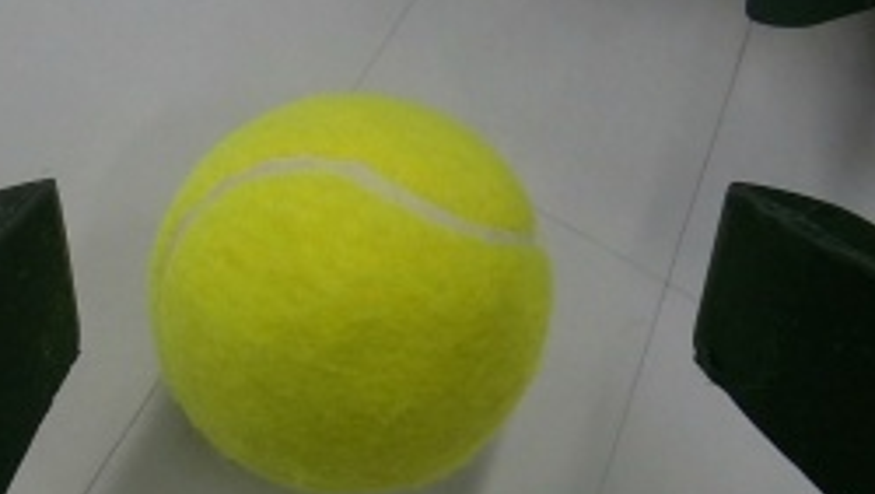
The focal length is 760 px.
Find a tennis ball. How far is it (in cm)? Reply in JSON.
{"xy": [351, 264], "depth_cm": 9.8}
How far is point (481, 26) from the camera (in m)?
0.21
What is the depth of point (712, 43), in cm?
23.2
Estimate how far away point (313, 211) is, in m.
0.10
